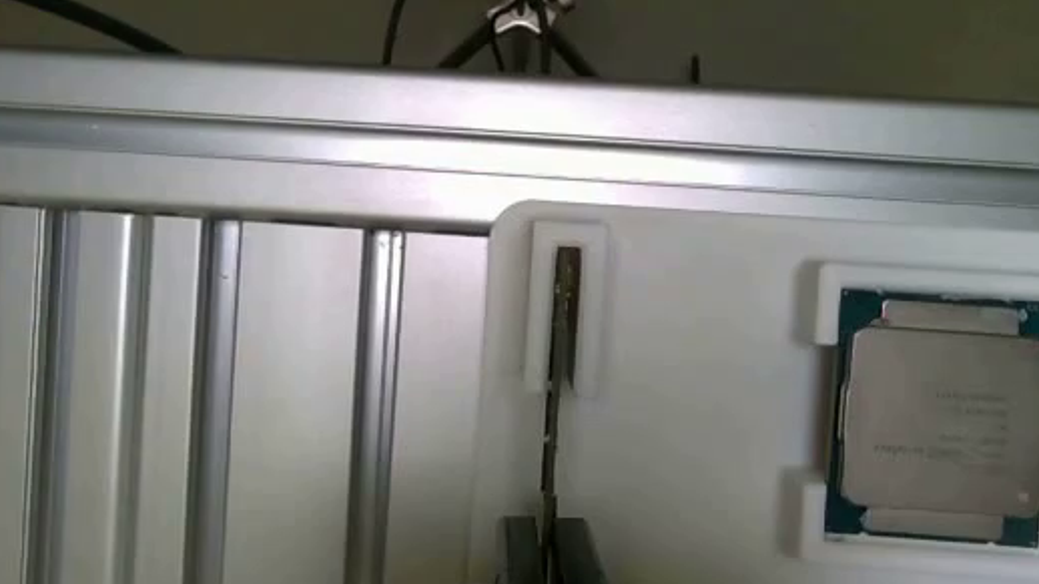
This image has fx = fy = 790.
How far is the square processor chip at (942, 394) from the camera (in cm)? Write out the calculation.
Real span ≈ 5.2 cm
Endpoints: (933, 539), (949, 297)
Span in pixels = sqrt((949 - 933)^2 + (539 - 297)^2) = 243 px
Distance from the camera = focal length * real span / span in pixels = 790 * 5.2 / 243 = 16.9 cm
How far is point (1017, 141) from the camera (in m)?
0.185
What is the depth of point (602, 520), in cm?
18.2
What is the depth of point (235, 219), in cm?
19.3
